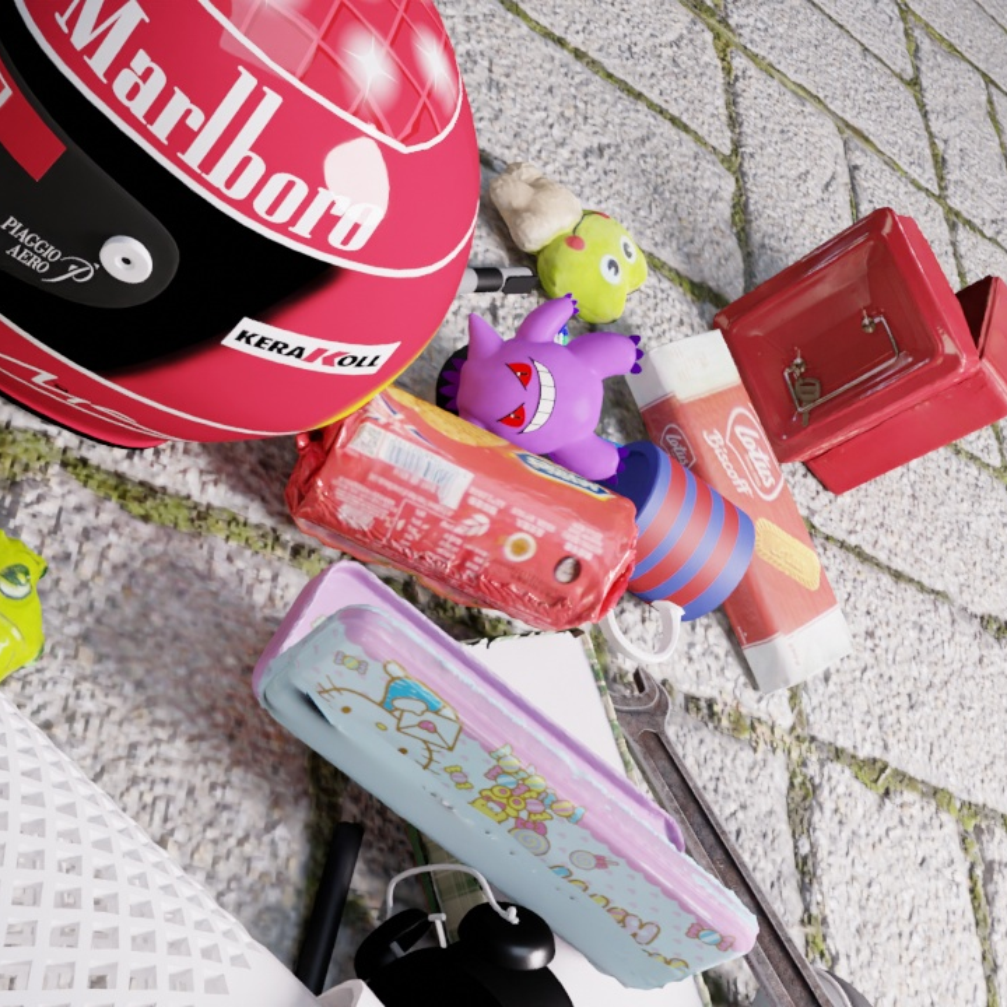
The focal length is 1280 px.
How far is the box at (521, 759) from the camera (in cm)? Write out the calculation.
Opposite edges: (286, 613), (734, 960)
True size ≈ 22.7 cm
Size in the image = √((734 - 286)² + (960 - 613)²) = 567 px
Depth = focal length · true size / size in the image = 1280 · 22.7 / 567 = 51.2 cm
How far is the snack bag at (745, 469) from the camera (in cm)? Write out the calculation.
Opposite edges: (672, 342), (812, 678)
True size ≈ 22.6 cm
Size in the image = √((812 - 672)² + (678 - 342)²) = 364 px
Depth = focal length · true size / size in the image = 1280 · 22.6 / 364 = 79.5 cm
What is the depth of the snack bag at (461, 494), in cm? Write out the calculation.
Opposite edges: (296, 438), (626, 587)
True size ≈ 17.0 cm
Size in the image = √((626 - 296)² + (587 - 438)²) = 362 px
Depth = focal length · true size / size in the image = 1280 · 17.0 / 362 = 60.1 cm
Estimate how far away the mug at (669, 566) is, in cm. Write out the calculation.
Opposite edges: (648, 441), (648, 664)
True size ≈ 12.3 cm
Size in the image = 664 - 441 = 223 px
Depth = focal length · true size / size in the image = 1280 · 12.3 / 223 = 70.6 cm
